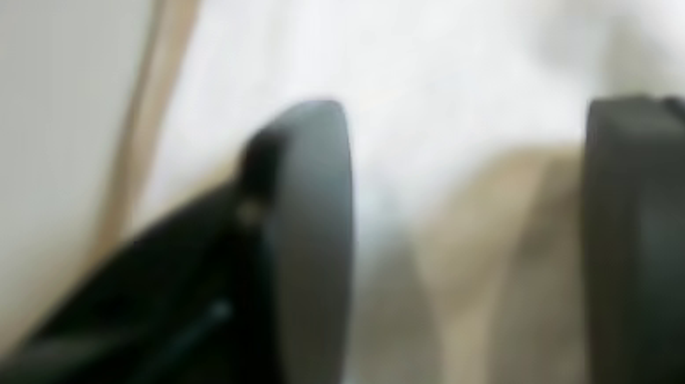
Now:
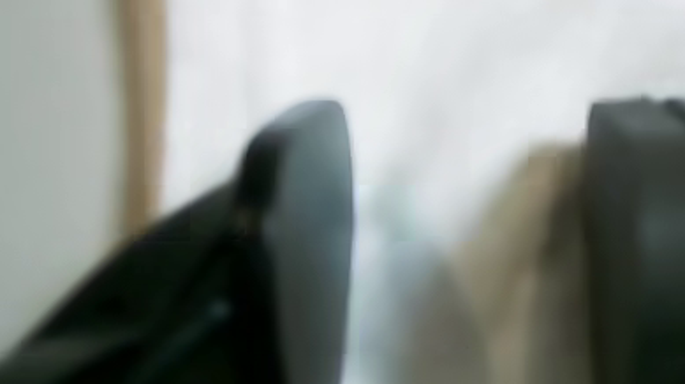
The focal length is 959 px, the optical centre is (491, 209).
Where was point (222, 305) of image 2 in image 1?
on the gripper
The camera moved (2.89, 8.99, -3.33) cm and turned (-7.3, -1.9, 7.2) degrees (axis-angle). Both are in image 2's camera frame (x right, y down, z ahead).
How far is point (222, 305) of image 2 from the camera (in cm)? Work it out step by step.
Match in image 1: it moves with the camera, so can't triangulate
Depth ≈ 8.8 cm
